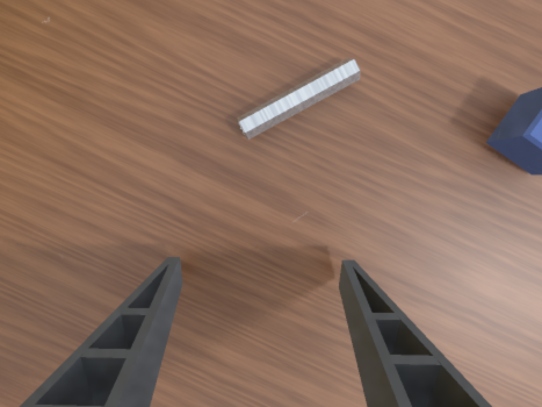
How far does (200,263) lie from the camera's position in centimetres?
13.9

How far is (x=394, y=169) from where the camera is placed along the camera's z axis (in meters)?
0.139

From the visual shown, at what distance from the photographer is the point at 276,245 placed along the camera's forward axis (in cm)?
14.0

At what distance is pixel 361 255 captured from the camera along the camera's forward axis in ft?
0.462

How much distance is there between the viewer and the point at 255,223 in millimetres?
139

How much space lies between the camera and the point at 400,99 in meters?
0.138

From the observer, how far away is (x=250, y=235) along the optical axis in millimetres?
139

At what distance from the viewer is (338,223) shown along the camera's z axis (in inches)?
5.51

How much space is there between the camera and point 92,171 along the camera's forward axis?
136mm
